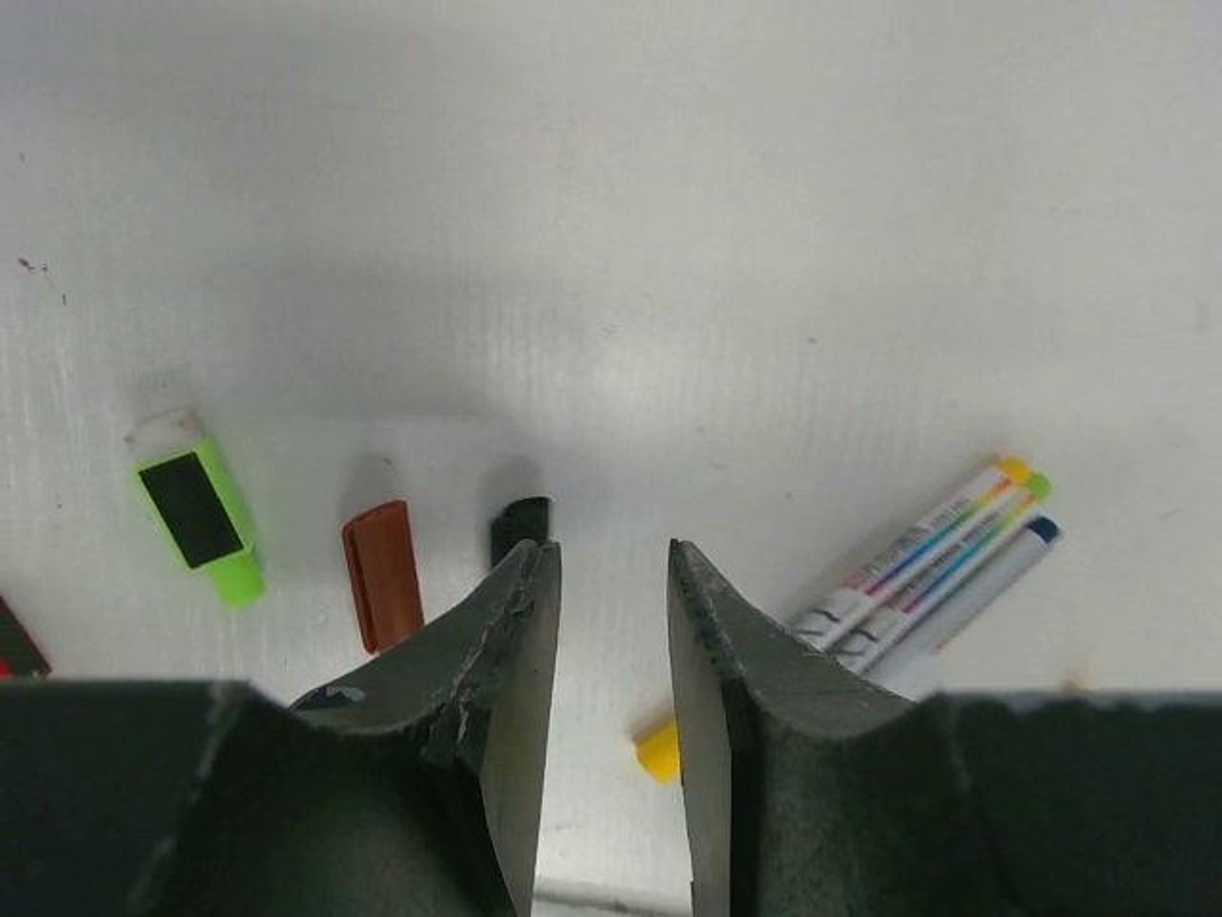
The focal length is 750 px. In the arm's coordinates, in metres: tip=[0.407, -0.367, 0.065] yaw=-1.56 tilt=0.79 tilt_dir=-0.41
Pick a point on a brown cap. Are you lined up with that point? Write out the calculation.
Brown cap: at (379, 553)
Spot straight below the gripper: (555, 515)
Offset right in the image ≈ -0.043 m
Offset up in the image ≈ -0.003 m
Image right, in the arm's axes = (cos(yaw), sin(yaw)) = (cos(-1.56), sin(-1.56)) = (0.011, -1.000)
Image up, in the arm's axes = (-sin(yaw), cos(yaw)) = (1.000, 0.011)
Move = offset right · image right + offset up · image up = -0.043 · (0.011, -1.000) + (-0.003) · (1.000, 0.011) = (-0.003, 0.043) m
New position = tip + move = (0.407, -0.367) + (-0.003, 0.043) = (0.404, -0.324) m
Distance to move = √((-0.003)² + 0.043²) = 0.043 m
Lined up (within 0.02 m)? 0.043 ≥ 0.02, so no
